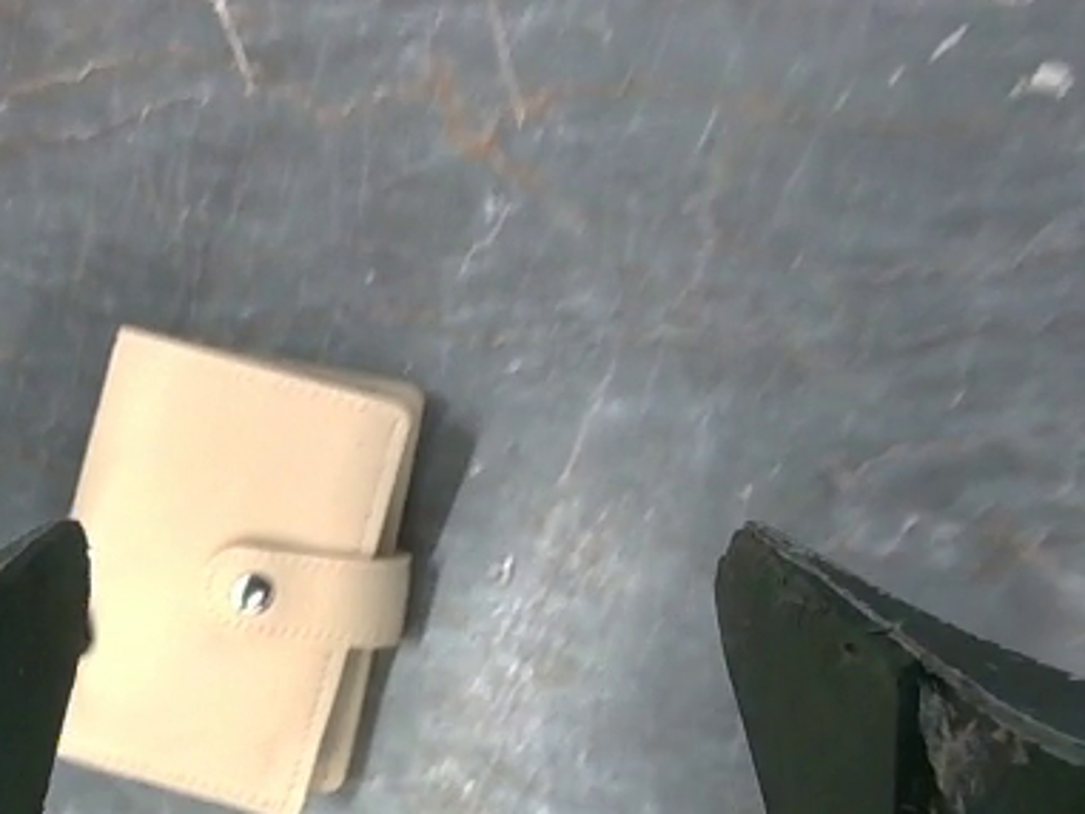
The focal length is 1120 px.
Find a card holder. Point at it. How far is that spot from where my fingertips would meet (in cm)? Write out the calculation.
Where the fingertips would meet: at (397, 551), depth ≈ 14.9 cm
Card holder: at (243, 485), depth ≈ 26.9 cm
Forward = object depth - fingertip depth = 26.9 - 14.9 = 12.0 cm
Right of the fingertips ≈ -3.9 cm
Down from the fingertips ≈ -0.2 cm
Distance = sqrt(forward^2 + right^2 + down^2) = sqrt(12.0^2 + (-3.9)^2 + (-0.2)^2) = 12.6 cm
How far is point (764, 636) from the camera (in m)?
0.132
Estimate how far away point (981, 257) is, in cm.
24.1
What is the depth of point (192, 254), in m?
0.332
